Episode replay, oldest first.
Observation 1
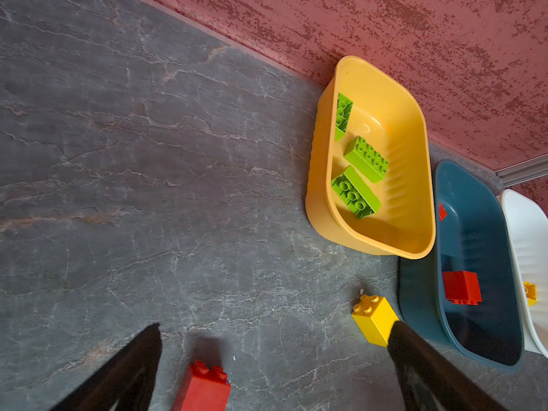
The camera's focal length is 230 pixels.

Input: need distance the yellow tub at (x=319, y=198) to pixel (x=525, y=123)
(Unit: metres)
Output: Just about 0.494 m.
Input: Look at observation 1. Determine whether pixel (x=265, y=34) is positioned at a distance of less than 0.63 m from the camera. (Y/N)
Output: Y
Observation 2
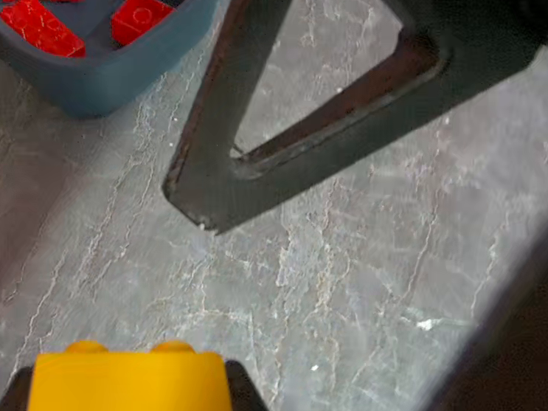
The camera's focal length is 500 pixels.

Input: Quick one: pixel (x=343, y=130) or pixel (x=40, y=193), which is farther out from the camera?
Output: Pixel (x=40, y=193) is deeper.
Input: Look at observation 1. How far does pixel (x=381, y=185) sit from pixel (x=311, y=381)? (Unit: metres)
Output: Around 0.266 m.
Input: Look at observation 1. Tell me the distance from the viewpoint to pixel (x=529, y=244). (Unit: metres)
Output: Maybe 0.445 m.
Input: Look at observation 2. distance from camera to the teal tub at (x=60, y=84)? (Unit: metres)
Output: That's 0.257 m.
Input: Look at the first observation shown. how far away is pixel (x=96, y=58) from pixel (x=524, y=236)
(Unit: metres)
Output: My estimate is 0.739 m.
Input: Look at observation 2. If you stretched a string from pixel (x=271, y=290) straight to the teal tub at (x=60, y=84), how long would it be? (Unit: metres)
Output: It's about 0.156 m.
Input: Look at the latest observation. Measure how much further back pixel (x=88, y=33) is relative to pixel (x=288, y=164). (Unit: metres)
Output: About 0.218 m further away.
